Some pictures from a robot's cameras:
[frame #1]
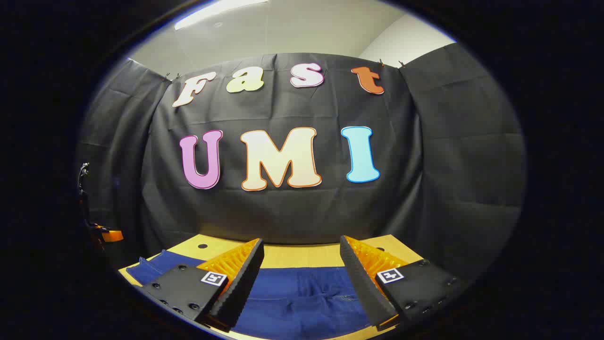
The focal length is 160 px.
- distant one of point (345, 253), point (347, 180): point (347, 180)
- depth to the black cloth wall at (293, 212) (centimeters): 60.6
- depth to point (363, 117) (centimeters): 69.0
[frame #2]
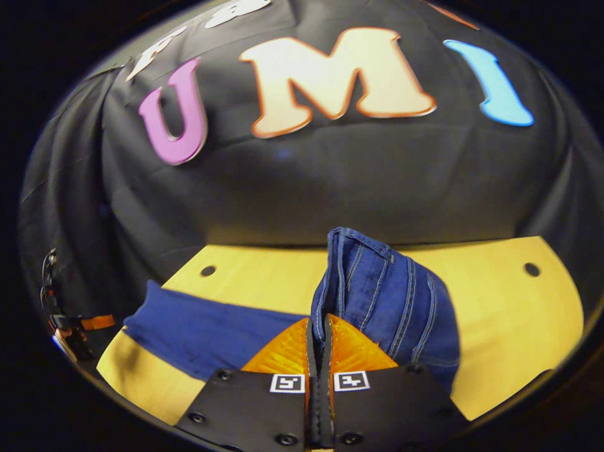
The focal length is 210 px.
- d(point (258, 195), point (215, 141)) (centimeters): 19.1
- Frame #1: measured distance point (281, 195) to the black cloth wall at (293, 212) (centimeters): 9.4
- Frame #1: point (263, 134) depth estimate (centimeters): 60.8
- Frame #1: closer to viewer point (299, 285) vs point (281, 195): point (299, 285)
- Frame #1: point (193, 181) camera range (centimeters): 56.3
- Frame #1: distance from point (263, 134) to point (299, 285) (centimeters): 65.4
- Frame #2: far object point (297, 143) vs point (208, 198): point (208, 198)
